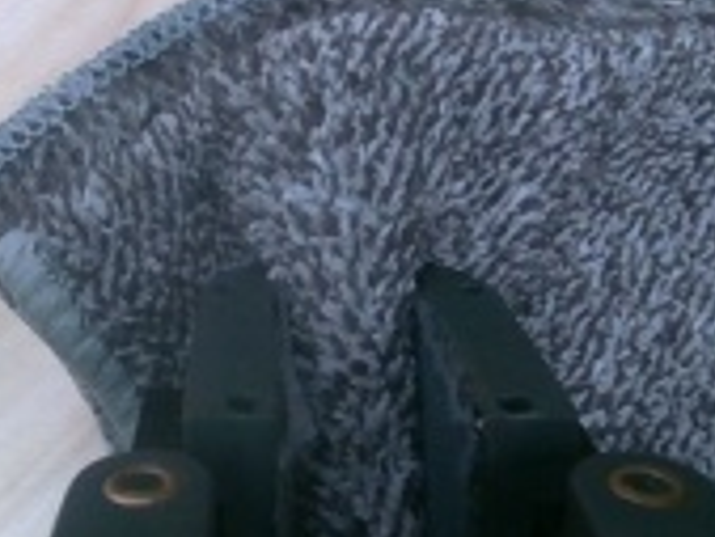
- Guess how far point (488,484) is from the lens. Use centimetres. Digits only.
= 7.8
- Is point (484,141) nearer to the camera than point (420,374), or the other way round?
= point (420,374)
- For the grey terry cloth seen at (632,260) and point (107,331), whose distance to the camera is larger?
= grey terry cloth seen at (632,260)
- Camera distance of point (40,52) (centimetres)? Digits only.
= 19.4
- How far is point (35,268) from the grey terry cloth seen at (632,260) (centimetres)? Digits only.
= 7.8
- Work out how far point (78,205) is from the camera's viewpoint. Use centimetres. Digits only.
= 11.1
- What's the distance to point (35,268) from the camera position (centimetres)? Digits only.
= 10.4
